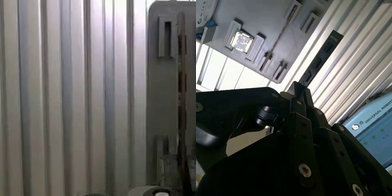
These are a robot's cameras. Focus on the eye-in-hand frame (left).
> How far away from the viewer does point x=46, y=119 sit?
The depth is 14.7in.
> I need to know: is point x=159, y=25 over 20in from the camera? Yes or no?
No
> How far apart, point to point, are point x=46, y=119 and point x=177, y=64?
Looks like 5.3in.
